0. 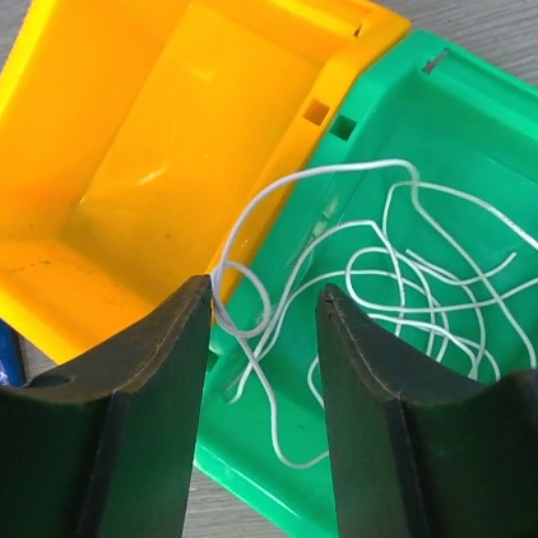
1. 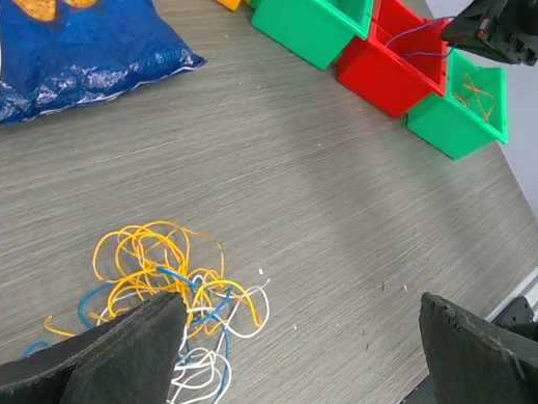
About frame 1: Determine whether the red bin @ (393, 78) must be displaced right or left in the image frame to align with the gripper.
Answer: Left
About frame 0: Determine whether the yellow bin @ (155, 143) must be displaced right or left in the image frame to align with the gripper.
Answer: Right
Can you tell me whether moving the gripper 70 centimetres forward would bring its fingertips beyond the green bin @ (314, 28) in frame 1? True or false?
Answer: True
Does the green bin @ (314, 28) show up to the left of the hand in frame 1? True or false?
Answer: False
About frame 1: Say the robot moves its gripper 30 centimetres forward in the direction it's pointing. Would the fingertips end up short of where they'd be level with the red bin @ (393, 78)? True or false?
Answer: True
